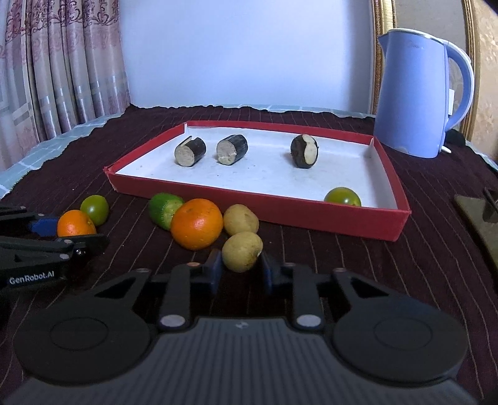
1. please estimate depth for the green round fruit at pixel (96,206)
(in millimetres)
202 millimetres
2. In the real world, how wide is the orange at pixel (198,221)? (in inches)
1.7 inches
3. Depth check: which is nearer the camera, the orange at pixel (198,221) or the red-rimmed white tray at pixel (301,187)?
the orange
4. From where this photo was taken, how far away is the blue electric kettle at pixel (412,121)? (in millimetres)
306 millimetres
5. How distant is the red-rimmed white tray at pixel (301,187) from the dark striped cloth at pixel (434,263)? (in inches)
6.4 inches
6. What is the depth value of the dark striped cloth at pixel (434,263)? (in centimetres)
14.0 centimetres
